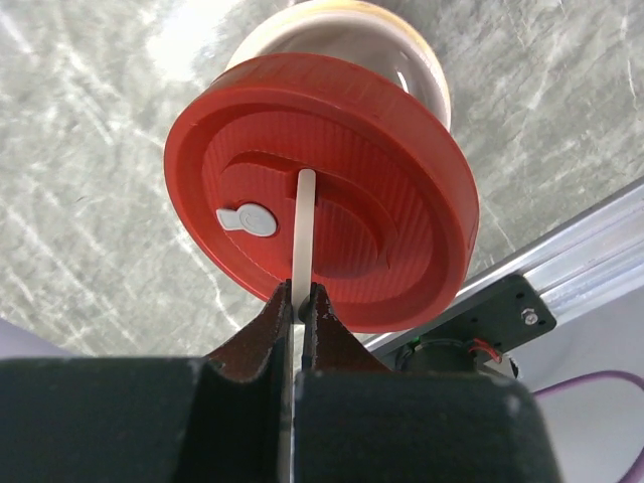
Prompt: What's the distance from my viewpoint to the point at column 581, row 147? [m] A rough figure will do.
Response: Maybe 0.24 metres.

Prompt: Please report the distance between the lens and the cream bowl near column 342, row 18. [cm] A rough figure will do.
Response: The depth is 17 centimetres.

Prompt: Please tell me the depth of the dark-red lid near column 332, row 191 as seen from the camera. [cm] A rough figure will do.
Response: The dark-red lid near column 332, row 191 sits about 13 centimetres away.

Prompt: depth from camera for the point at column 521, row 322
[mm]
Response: It's about 324 millimetres away.

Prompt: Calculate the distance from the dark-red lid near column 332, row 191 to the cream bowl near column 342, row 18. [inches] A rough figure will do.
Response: Roughly 3 inches in a straight line.

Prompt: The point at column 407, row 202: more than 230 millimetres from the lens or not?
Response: no

